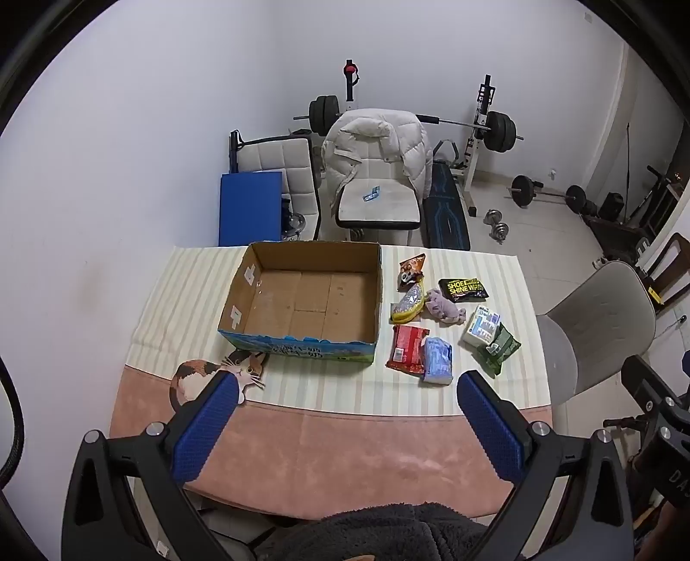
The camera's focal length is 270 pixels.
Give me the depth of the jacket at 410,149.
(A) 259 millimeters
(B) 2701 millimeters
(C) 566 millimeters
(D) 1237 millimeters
D
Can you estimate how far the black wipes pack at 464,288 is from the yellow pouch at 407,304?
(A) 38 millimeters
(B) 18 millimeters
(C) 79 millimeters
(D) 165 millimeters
D
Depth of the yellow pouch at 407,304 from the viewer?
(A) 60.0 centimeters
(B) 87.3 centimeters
A
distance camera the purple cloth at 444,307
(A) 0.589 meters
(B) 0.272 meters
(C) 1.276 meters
A
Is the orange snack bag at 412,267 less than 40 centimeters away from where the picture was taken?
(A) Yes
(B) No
B
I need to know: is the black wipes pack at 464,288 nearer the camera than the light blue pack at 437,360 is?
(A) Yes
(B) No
B
